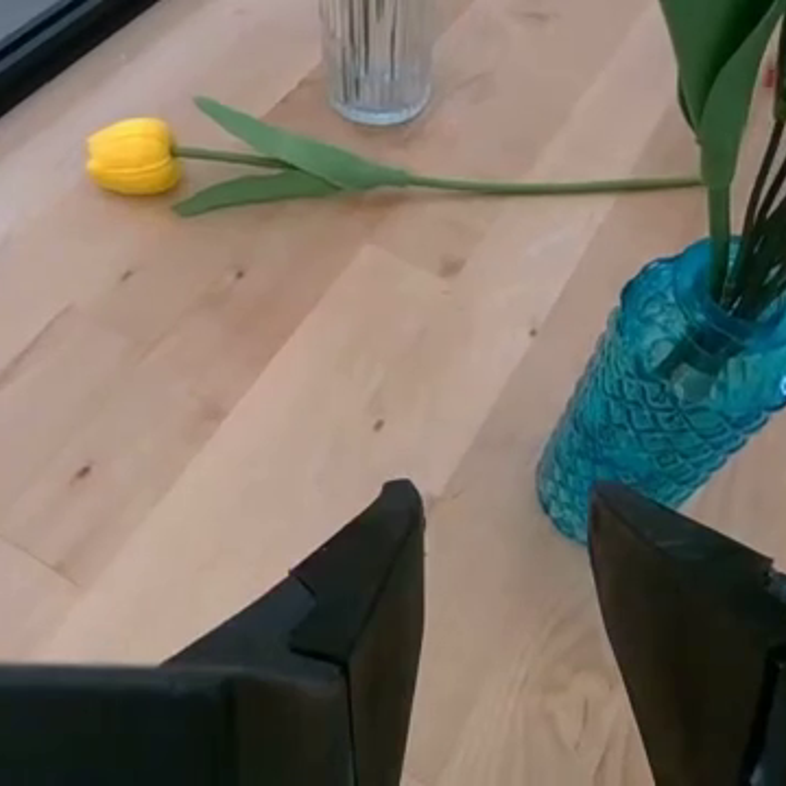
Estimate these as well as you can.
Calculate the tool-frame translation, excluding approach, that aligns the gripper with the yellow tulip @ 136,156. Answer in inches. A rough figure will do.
left by 6 in, then up by 2 in
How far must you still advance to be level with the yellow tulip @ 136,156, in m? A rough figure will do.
0.26 m
